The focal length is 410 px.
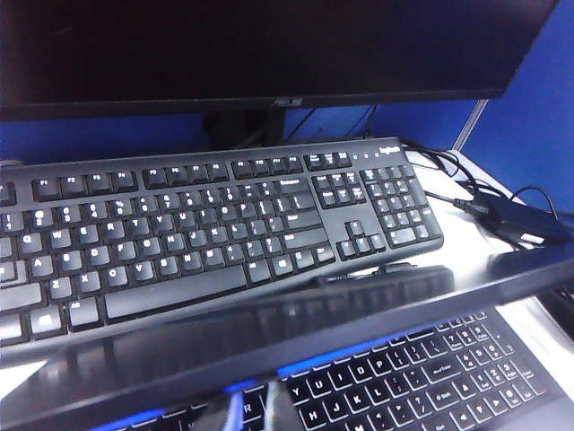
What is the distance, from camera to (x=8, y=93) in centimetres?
25.5

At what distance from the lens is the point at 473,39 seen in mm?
411

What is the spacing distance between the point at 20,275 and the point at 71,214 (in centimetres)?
5.7

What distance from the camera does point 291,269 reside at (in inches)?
14.65

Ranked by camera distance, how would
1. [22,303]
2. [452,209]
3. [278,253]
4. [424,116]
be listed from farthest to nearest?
[424,116] > [452,209] > [278,253] > [22,303]

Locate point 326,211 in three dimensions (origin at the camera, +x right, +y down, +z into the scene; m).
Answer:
(0.033, -0.005, 0.418)

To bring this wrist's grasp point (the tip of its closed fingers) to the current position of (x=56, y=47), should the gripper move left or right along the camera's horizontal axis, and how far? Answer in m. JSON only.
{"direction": "left", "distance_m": 0.136}

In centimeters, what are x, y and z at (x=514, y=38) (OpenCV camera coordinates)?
(23.5, -19.1, 43.8)

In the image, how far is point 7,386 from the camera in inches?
10.43

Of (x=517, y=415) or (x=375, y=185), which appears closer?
(x=517, y=415)

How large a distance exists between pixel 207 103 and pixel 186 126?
14.0cm

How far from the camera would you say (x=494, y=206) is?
0.516 metres

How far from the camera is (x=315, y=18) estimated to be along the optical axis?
1.027ft

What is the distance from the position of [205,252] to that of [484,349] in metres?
0.258

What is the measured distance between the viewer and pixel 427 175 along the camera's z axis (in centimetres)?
59.2

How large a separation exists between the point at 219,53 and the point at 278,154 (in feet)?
0.469

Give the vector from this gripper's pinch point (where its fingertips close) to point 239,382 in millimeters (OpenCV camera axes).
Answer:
(-4, 1, 1)

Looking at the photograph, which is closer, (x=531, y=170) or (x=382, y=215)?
(x=382, y=215)

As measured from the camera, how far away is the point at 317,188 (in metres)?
0.425

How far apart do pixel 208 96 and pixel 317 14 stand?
4.08 inches

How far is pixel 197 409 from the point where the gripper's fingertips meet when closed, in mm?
203

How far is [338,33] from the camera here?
1.091 ft

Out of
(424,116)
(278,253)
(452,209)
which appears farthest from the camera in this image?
(424,116)

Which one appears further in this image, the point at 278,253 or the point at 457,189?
the point at 457,189

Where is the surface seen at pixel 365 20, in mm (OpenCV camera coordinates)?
(58, -161, 335)

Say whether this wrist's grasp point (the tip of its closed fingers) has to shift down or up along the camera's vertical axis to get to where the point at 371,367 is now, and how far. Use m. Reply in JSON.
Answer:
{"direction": "down", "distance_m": 0.080}

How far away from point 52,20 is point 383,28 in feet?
0.816
